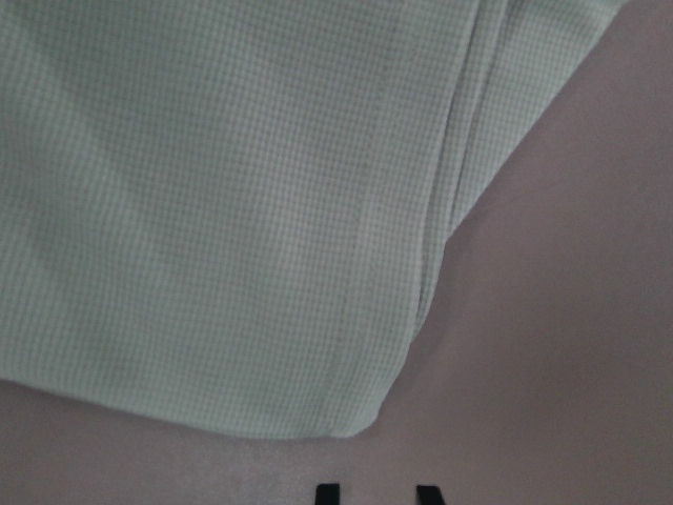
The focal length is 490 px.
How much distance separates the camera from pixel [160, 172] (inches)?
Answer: 5.6 in, roughly.
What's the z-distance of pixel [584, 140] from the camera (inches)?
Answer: Approximately 6.6 in.
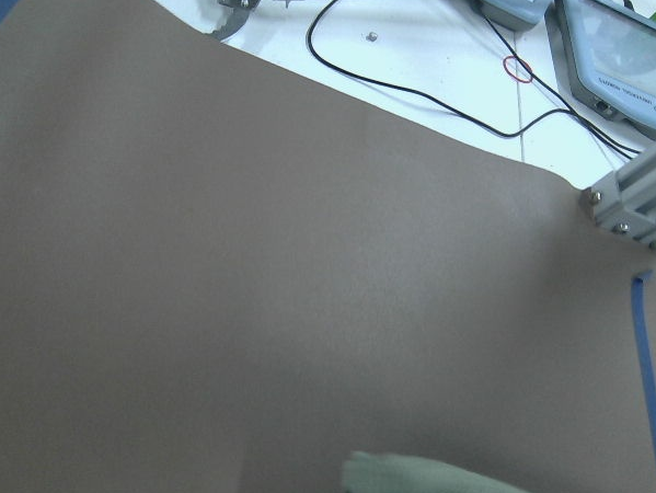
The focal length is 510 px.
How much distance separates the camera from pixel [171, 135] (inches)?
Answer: 10.2 in, roughly.
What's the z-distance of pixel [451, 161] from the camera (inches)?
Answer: Approximately 12.8 in.
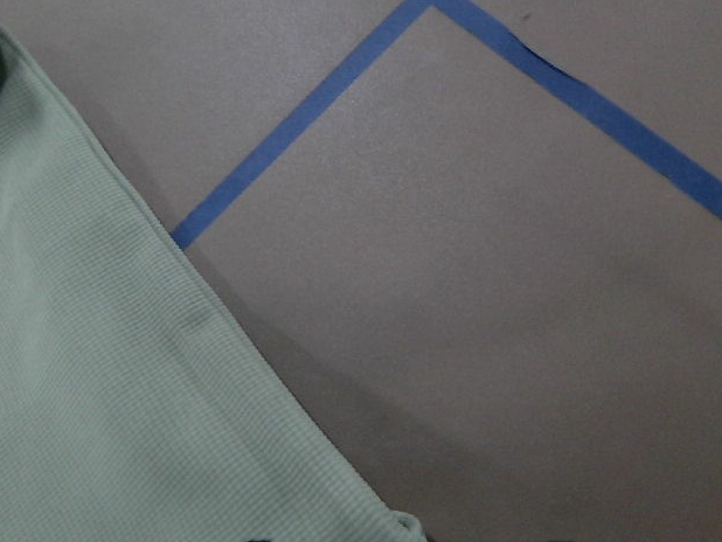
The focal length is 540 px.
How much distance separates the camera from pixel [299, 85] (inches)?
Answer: 8.5 in, roughly.
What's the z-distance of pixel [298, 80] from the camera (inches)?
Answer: Approximately 8.5 in.
